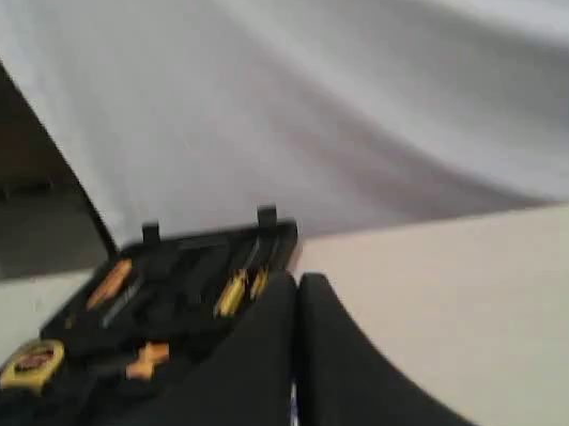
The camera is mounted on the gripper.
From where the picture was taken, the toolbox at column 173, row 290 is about 0.60 m away.
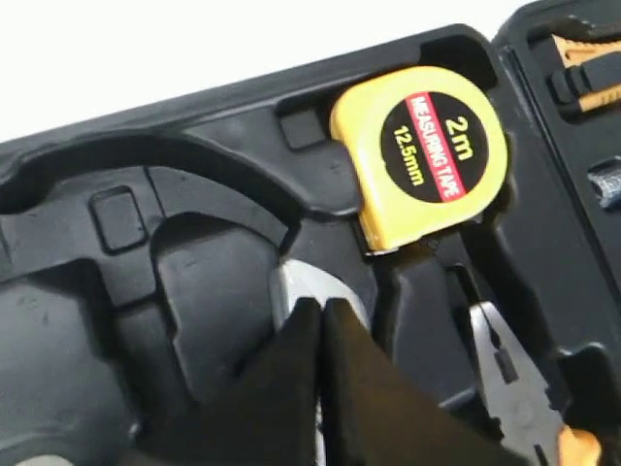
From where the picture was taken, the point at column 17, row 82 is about 0.17 m away.
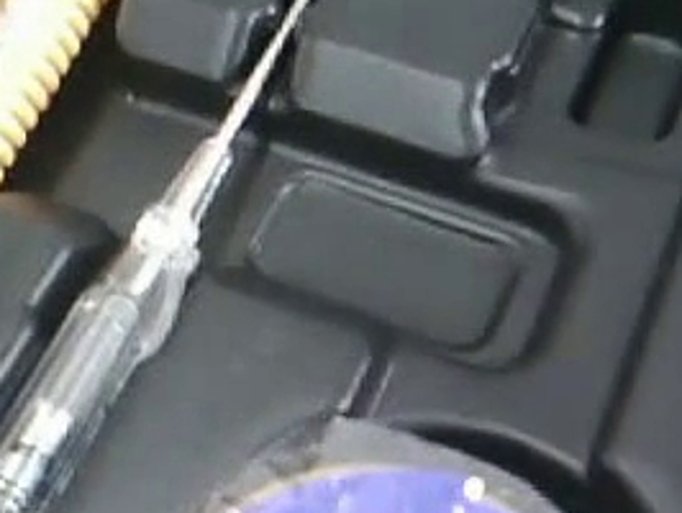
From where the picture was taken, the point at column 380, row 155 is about 0.21 m away.
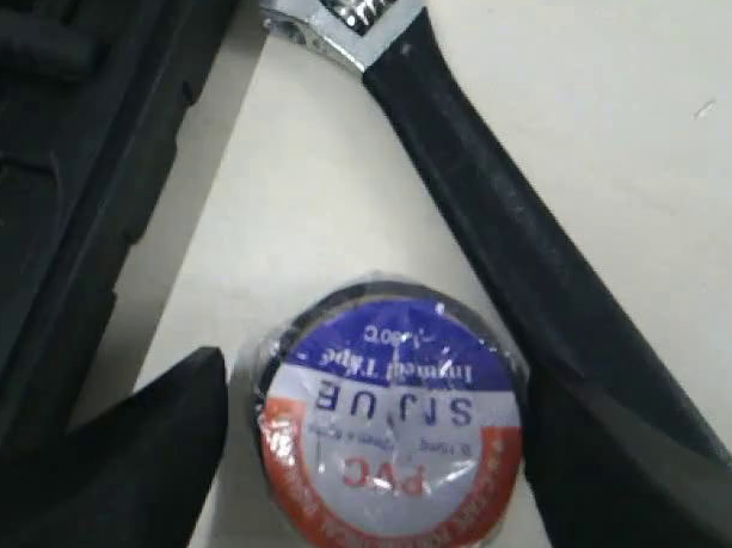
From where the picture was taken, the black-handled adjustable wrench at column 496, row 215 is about 0.13 m away.
